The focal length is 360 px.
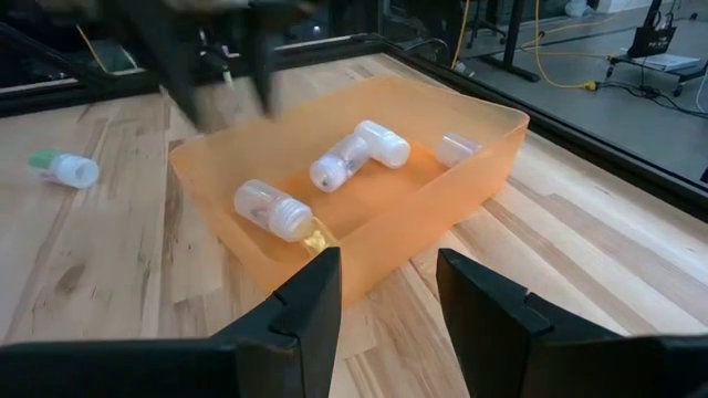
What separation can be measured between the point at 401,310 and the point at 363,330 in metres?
0.03

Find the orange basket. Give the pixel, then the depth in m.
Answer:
[465,181], 0.270 m

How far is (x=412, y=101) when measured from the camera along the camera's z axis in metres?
0.38

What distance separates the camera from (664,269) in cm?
24.7

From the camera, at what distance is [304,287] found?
78mm

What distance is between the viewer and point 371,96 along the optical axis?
39.6 cm

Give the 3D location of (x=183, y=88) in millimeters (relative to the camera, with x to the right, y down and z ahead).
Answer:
(-105, -66, 211)

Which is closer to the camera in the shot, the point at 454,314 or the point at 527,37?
the point at 454,314

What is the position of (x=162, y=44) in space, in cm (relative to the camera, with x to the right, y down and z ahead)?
(-11.1, -8.7, 19.9)

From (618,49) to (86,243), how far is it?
4.55m

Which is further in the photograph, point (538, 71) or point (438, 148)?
point (538, 71)

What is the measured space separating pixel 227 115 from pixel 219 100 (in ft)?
0.24

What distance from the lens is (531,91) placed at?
9.641 ft

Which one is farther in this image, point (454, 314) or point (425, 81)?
point (425, 81)

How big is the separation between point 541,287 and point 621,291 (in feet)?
0.17

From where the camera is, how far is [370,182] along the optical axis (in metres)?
0.35

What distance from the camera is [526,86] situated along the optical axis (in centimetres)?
301.1

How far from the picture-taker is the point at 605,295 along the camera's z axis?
232 millimetres
